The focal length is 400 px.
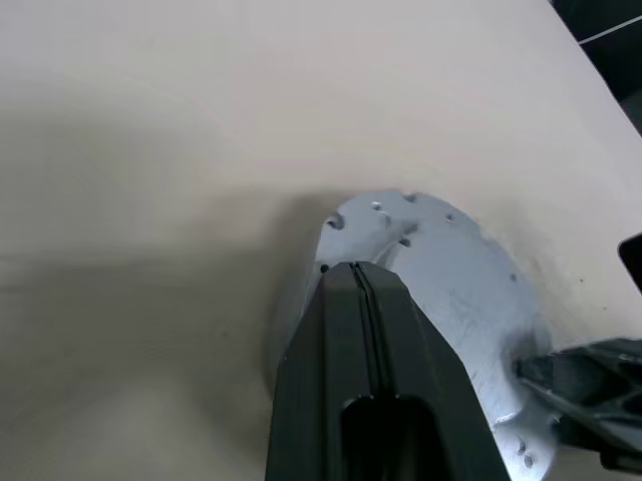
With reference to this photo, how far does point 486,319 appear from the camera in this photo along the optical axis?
124mm

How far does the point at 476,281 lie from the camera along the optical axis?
130 mm

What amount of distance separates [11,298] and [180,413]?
0.164 feet

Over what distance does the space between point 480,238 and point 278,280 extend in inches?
2.89

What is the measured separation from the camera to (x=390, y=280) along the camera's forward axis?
0.263 ft

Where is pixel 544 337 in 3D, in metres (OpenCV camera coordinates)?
(0.080, 0.034, 0.140)

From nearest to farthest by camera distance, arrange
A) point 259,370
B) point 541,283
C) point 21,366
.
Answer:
point 21,366 → point 259,370 → point 541,283

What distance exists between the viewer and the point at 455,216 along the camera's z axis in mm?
139

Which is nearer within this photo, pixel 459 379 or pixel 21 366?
pixel 459 379

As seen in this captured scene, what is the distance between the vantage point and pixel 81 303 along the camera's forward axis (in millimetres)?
101

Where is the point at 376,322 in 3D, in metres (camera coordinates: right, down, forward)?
(0.010, 0.014, 0.068)

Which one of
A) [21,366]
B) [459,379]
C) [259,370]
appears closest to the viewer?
[459,379]

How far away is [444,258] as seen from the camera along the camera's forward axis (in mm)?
127

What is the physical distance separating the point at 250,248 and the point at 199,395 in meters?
0.048

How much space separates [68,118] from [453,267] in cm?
12.7

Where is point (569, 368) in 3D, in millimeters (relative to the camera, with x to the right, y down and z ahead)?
(81, 41, 127)

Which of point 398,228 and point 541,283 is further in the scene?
point 541,283

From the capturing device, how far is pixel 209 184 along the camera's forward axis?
133 millimetres

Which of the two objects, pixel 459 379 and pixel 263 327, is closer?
pixel 459 379

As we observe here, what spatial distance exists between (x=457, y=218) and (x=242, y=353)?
8.6 centimetres

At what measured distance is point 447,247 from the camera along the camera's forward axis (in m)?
0.130

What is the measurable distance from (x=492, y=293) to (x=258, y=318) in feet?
0.255

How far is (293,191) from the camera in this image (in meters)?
0.152
